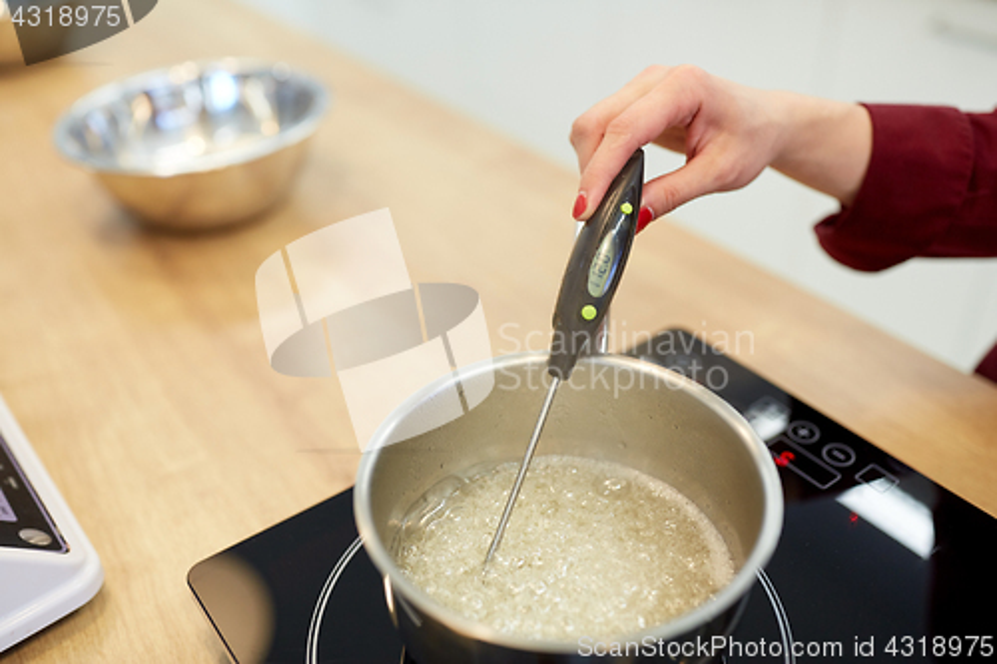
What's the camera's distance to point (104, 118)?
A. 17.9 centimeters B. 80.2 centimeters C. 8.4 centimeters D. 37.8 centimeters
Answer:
B. 80.2 centimeters
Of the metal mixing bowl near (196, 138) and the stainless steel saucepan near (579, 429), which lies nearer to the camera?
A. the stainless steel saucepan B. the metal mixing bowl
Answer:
A. the stainless steel saucepan
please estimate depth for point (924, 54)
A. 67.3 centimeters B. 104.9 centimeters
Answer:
B. 104.9 centimeters
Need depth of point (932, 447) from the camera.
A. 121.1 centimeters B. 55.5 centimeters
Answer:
B. 55.5 centimeters
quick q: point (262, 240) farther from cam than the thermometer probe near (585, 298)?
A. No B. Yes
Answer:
B. Yes
